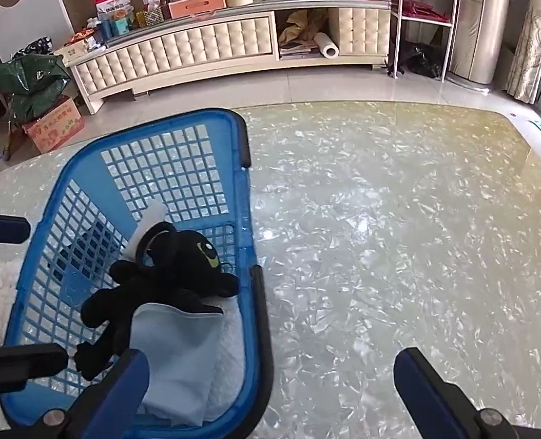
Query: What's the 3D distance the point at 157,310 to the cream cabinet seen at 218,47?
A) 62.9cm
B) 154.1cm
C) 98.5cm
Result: B
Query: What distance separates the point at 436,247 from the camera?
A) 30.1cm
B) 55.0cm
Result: A
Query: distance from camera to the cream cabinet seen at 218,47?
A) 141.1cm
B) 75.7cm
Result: A
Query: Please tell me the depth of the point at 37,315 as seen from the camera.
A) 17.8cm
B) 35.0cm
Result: A
